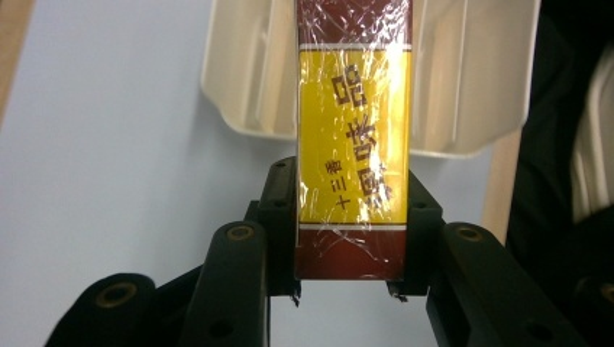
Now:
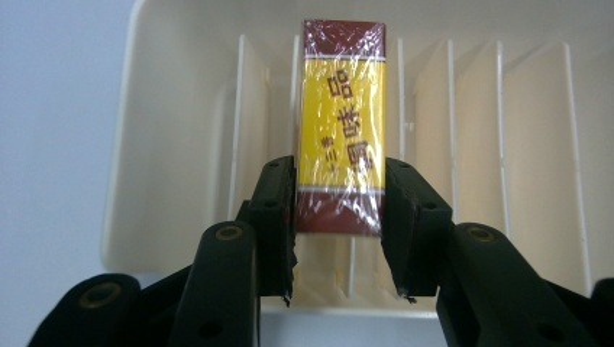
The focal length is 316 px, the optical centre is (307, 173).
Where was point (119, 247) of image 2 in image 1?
[207, 84]
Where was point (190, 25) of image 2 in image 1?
out of view
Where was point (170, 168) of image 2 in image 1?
[229, 56]
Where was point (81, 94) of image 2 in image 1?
[163, 19]
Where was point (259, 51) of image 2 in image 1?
out of view
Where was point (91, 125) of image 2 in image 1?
[169, 40]
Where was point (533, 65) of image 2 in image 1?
[451, 13]
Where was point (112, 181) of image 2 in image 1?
[206, 49]
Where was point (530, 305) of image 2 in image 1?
on the gripper
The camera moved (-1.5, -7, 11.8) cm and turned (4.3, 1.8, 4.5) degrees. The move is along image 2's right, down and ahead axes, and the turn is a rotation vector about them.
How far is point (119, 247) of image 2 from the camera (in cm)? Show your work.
Same point in image 1: (207, 84)
Lens distortion: small
With the camera's turn undone = (207, 84) rotated by (-4.3, -1.8, -4.5) degrees = (192, 117)
Parallax in y = 117 − 247 = -130 px
Pixels from centre = 117 − 173 = -56 px
Depth = (focal length × move down − pixels from centre × move ahead) ÷ parallax = (316 × (-7) − (-56) × 11.8) ÷ (-130) = (-2212 − (-660.8)) ÷ (-130) = -1551.2 ÷ (-130) = 11.9 cm
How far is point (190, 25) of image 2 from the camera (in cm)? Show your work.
Same point in image 1: out of view, so can't triangulate
Depth ≈ 14.5 cm
